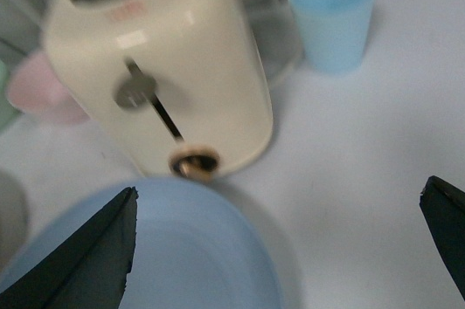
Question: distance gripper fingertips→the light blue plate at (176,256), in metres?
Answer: approximately 0.193m

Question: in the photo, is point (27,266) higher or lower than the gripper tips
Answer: lower

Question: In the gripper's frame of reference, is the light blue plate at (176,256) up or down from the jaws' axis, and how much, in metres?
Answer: down 0.158m

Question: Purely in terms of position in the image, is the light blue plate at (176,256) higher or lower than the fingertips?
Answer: lower

